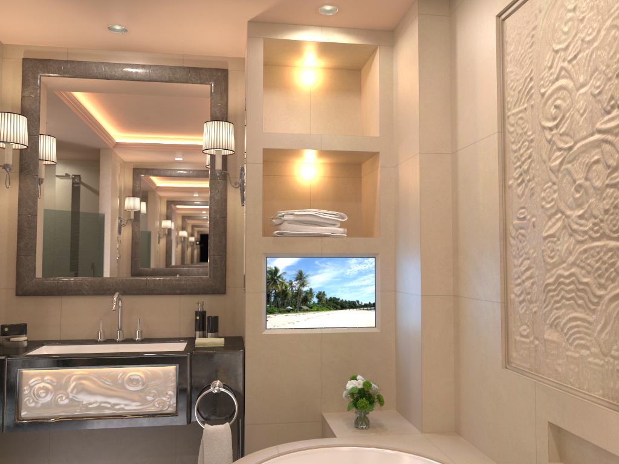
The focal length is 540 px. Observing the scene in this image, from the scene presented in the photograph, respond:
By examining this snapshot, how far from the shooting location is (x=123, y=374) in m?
2.50

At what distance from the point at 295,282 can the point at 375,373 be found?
616 millimetres

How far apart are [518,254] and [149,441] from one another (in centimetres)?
213

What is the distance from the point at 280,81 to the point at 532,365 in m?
2.06

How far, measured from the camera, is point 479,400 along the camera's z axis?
2146 millimetres

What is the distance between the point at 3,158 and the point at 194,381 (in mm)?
1642

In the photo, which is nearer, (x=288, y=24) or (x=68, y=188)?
(x=288, y=24)

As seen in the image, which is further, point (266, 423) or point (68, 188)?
point (68, 188)

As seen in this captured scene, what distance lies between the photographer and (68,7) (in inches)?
101

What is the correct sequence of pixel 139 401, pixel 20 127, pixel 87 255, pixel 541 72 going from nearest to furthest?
pixel 541 72 → pixel 139 401 → pixel 20 127 → pixel 87 255

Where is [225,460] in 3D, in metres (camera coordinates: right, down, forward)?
(-0.39, 1.05, 2.47)

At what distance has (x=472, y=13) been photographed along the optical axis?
7.33 feet

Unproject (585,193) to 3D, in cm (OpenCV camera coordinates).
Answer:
(80, -11, 156)

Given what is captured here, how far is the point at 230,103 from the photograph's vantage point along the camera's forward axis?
3.16 metres

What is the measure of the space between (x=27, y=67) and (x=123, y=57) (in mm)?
511

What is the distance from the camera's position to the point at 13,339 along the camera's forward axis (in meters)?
2.69

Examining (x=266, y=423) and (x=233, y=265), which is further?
(x=233, y=265)

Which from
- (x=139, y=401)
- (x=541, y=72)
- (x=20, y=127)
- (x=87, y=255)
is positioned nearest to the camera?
(x=541, y=72)

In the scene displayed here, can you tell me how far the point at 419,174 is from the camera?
241 cm

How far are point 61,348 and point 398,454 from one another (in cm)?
182

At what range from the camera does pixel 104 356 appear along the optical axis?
8.09 feet

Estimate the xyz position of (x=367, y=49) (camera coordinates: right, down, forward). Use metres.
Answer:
(0.31, -0.97, 2.86)

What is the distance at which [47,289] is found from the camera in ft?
9.58
